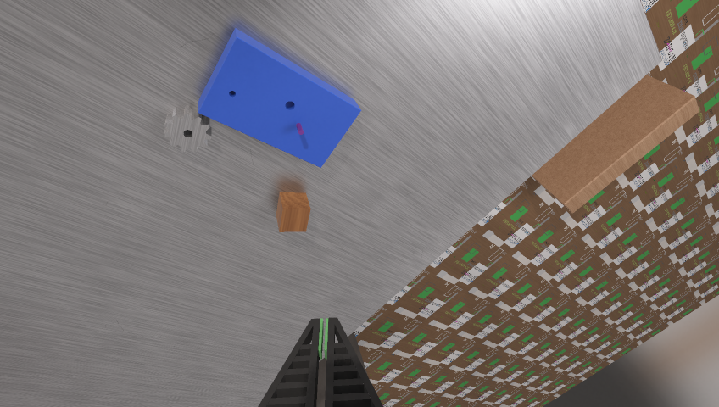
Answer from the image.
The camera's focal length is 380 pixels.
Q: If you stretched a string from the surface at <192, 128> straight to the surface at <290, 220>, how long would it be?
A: 133 mm
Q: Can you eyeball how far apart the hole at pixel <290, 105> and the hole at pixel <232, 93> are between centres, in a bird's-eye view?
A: 48 mm
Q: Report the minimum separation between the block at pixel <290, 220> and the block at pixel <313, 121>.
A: 49 mm
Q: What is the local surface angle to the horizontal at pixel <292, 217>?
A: 0°
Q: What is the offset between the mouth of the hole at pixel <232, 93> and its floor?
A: 6 mm
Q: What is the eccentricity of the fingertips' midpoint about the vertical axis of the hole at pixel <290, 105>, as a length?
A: 18 mm
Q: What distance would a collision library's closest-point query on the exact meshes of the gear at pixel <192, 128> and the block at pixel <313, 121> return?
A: 6 mm
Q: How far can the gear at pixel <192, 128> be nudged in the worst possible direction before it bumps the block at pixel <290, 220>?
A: 96 mm
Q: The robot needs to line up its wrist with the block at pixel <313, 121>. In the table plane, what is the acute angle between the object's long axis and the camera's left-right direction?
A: 37°
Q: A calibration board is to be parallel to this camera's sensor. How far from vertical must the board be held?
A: 48°
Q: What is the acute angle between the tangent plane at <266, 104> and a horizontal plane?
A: 0°
